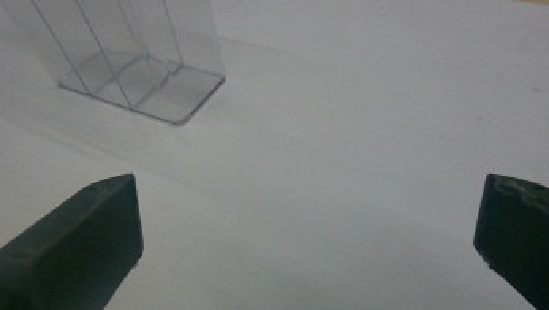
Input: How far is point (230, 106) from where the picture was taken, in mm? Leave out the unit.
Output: 238
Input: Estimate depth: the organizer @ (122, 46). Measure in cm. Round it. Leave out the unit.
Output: 19
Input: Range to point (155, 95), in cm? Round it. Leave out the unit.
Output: 23
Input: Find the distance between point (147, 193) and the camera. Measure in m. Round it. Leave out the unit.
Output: 0.19
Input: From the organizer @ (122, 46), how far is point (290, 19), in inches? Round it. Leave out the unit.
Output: 7
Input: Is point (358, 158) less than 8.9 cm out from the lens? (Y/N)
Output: N.
